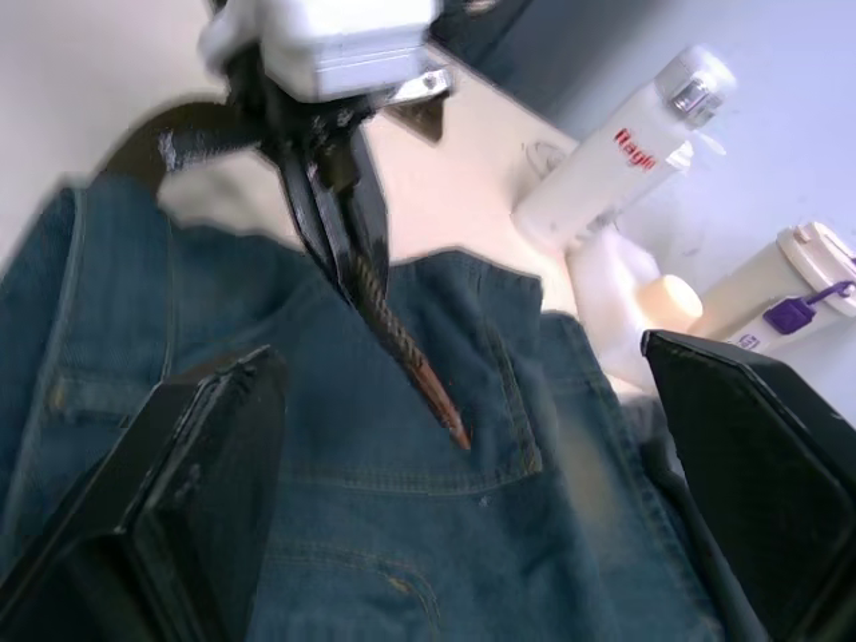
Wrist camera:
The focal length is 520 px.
The white bottle seen at (610, 167) measures 6.6 cm across.
The picture puts the white bottle seen at (610, 167) at a depth of 45.8 cm.
